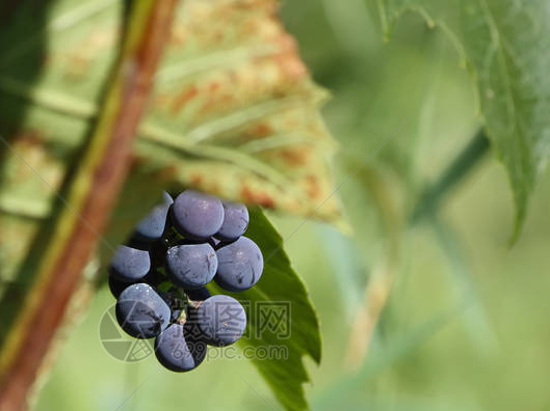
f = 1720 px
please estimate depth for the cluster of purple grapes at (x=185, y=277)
51.8 cm
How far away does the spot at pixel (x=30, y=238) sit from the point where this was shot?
38.7 cm
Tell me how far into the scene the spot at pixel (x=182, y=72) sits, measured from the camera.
38.6 cm
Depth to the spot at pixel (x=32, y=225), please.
38.6 cm
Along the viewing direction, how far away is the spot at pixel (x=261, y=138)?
39.3 cm
